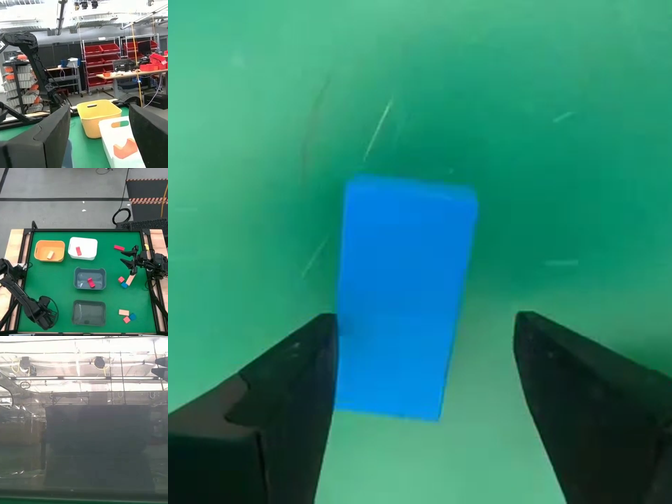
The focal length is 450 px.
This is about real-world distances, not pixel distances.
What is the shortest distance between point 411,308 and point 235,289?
0.156 feet

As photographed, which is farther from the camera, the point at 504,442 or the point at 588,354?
the point at 504,442

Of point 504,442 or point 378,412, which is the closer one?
point 378,412

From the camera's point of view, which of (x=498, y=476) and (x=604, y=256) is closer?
(x=604, y=256)

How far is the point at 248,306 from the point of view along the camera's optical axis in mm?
118

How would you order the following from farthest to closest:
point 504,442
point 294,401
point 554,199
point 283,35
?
point 504,442 → point 554,199 → point 283,35 → point 294,401

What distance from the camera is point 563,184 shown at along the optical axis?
115mm

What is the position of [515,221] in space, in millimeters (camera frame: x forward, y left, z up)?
(118, -24, 8)

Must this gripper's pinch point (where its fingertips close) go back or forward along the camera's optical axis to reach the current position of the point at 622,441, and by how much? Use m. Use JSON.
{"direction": "back", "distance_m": 0.043}

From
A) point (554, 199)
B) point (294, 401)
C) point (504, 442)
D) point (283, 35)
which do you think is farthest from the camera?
point (504, 442)

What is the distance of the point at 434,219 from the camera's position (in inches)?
3.78

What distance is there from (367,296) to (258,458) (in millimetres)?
50

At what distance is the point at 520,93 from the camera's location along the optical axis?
10.6 cm

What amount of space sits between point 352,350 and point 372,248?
0.086 feet

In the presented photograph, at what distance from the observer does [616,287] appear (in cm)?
12.6

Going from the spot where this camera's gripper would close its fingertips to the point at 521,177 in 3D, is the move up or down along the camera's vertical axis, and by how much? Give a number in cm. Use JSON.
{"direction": "up", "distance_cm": 3.8}

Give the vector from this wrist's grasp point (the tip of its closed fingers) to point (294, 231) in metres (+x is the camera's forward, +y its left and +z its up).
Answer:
(0.003, 0.032, 0.025)

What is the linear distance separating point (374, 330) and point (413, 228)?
0.085 ft

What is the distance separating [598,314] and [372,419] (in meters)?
0.07

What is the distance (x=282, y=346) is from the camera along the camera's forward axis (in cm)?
8.1

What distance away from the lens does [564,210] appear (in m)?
0.12

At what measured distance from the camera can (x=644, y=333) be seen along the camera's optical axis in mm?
131

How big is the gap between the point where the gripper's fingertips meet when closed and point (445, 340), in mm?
7

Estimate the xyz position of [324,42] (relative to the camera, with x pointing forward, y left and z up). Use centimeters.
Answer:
(9.7, 2.1, 4.5)

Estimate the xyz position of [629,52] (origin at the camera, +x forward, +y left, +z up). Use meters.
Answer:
(0.102, -0.045, 0.043)

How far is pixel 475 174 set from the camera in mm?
113

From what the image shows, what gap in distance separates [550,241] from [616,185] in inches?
0.81
